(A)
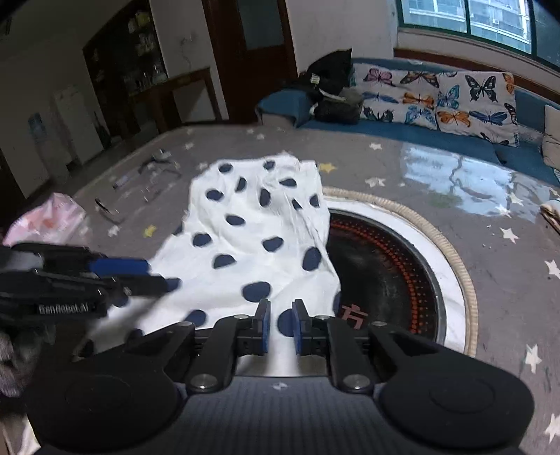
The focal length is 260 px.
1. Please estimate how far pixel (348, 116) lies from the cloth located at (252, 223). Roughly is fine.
4 ft
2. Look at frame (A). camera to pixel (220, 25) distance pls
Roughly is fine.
6 ft
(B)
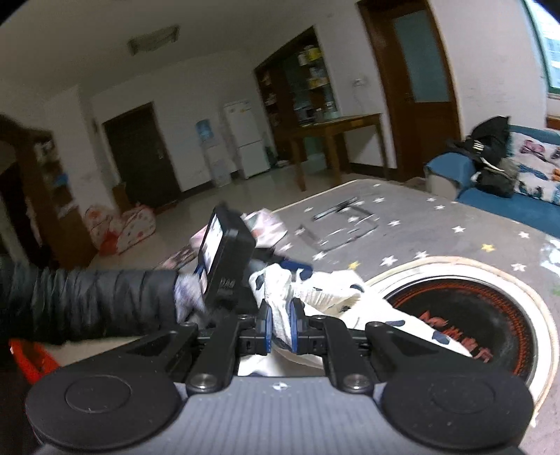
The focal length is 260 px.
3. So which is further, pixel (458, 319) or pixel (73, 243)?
pixel (73, 243)
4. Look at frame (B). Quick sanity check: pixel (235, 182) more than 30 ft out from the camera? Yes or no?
no
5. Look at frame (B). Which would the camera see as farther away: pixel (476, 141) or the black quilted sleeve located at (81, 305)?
pixel (476, 141)
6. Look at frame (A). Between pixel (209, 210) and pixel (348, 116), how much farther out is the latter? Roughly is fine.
3 ft
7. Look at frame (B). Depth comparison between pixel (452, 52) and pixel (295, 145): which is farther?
pixel (295, 145)
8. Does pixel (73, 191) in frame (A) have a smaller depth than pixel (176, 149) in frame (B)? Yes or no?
yes
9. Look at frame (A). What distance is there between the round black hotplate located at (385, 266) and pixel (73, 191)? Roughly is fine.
12 ft
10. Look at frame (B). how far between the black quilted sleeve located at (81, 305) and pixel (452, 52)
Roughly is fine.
8 ft
